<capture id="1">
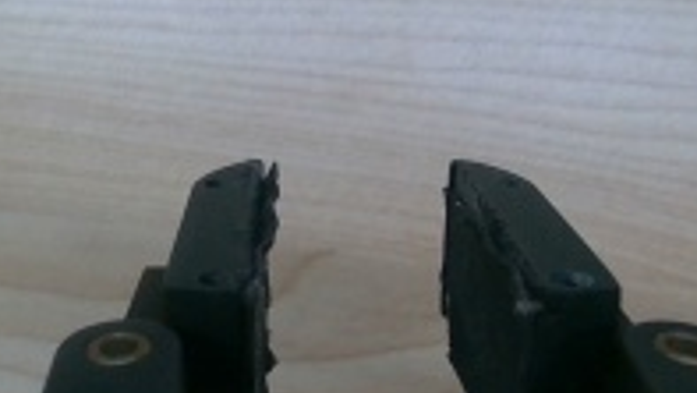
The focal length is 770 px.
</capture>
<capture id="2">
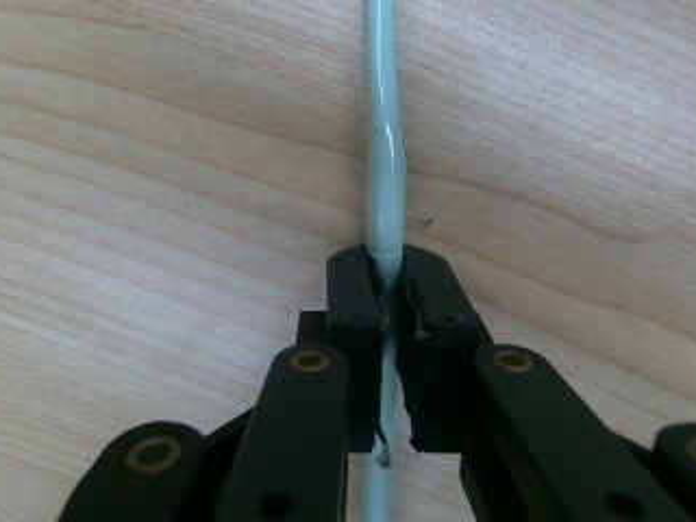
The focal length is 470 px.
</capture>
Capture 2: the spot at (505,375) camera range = 2.6 inches
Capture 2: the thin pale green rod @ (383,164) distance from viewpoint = 3.8 inches
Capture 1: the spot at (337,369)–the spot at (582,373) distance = 4.3 inches
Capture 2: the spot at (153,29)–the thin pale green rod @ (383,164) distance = 2.1 inches
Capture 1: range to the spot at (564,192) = 7.1 inches
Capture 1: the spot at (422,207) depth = 7.1 inches
